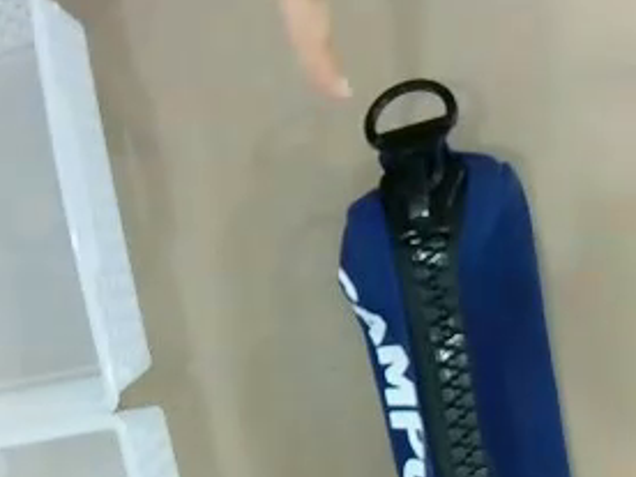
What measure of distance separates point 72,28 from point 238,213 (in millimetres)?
130

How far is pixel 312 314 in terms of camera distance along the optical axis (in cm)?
41.9

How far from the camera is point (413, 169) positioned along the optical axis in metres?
0.33

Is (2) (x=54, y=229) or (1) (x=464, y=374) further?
(2) (x=54, y=229)

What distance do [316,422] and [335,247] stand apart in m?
0.09

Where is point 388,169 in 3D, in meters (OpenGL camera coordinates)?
(0.028, 0.028, -0.336)

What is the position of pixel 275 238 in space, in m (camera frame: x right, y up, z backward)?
(-0.021, 0.000, -0.421)

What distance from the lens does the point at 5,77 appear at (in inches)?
17.48

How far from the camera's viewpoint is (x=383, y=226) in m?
0.33

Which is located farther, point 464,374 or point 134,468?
point 134,468

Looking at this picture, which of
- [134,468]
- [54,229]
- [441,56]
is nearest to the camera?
[134,468]

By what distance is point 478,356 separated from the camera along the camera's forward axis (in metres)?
0.32

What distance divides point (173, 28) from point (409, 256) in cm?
19.6

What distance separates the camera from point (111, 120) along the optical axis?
0.44 metres

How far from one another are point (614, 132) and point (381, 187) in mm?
135

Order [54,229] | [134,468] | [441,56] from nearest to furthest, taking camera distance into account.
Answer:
1. [134,468]
2. [441,56]
3. [54,229]

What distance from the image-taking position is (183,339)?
431 millimetres

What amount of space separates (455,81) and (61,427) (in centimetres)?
25.1

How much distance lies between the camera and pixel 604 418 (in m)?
0.39

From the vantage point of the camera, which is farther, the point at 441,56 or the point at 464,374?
the point at 441,56

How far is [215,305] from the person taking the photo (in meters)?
0.43

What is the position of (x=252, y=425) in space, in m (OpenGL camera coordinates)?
(-0.034, -0.097, -0.425)

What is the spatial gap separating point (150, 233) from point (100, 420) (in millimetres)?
111
